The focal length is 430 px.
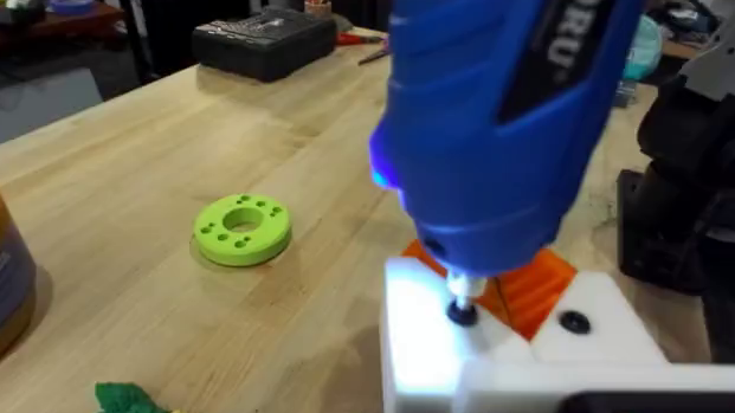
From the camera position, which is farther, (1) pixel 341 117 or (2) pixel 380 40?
(2) pixel 380 40

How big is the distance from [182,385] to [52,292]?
15.1cm

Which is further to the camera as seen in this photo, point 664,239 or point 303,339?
point 664,239

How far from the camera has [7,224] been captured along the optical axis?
0.961 feet

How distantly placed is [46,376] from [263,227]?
189mm

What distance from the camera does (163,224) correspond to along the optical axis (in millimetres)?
425

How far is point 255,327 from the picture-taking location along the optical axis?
336 mm

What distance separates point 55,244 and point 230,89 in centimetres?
37.9

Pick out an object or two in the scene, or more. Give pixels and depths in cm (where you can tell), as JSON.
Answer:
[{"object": "white holder", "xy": [510, 355]}, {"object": "lime-green ring", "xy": [243, 227]}, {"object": "close screwdriver", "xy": [500, 123]}, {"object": "vegetable", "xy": [126, 400], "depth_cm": 25.8}]

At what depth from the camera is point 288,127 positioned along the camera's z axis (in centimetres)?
60.2

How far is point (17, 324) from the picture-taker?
0.305m

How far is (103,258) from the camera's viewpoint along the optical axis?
38.4cm

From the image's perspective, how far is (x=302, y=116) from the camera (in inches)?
24.88

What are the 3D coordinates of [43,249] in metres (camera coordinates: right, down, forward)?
(-0.294, 0.039, 0.389)

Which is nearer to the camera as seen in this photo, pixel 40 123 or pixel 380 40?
pixel 380 40

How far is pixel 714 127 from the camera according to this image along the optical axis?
33.8 cm

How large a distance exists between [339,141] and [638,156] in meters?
0.412

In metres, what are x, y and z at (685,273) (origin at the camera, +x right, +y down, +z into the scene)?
(0.294, 0.062, 0.399)
